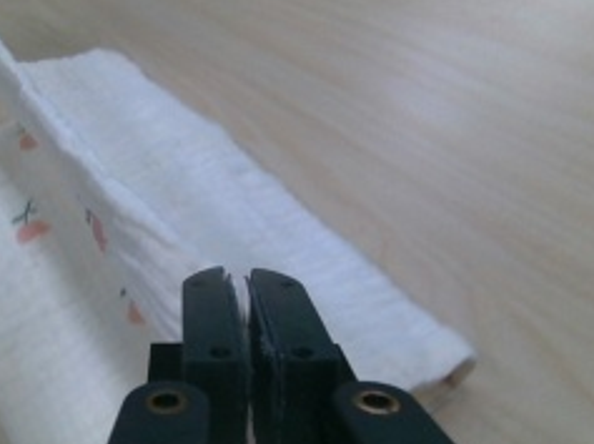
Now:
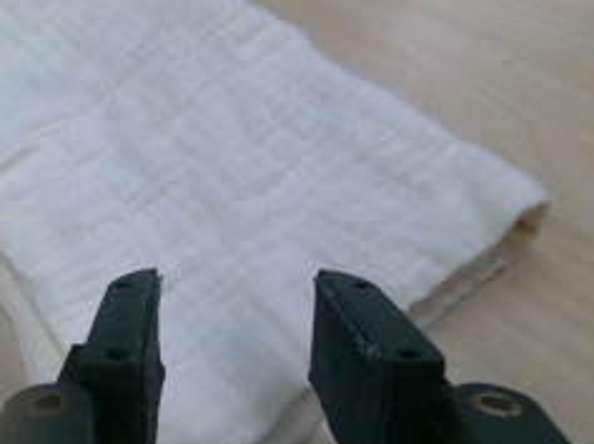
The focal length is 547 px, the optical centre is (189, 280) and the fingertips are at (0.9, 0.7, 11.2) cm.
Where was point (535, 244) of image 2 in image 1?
[460, 406]
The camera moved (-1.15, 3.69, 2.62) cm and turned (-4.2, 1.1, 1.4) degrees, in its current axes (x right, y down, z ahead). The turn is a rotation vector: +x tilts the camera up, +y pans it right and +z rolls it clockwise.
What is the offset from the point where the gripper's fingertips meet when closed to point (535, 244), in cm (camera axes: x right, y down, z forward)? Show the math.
Same point in image 1: (460, 406)
Lens distortion: small
Without the rotation = (460, 406) rotated by (4.2, -1.1, -1.4) degrees = (446, 357)
Disparity in y = 357 − 244 = 113 px
Pixels from centre = 357 − 280 = 77 px
Depth = (focal length × move down − pixels from centre × move ahead) ÷ disparity = (547 × 3.69 − 77 × 2.62) ÷ 113 = (2018.43 − 201.74) ÷ 113 = 1816.69 ÷ 113 = 16.1 cm
Right of the camera = (x − centre x) × depth ÷ focal length = (535 − 189) × 16.1 ÷ 547 = 10.2 cm
Down from the camera = (y − centre y) × depth ÷ focal length = (244 − 280) × 16.1 ÷ 547 = -1.1 cm
Offset = (right, down, depth) − fingertips = (10.2, -1.1, 16.1) − (0.9, 0.7, 11.2) = (9.3, -1.8, 4.9) cm
Would the fingertips close on that exact spot? no
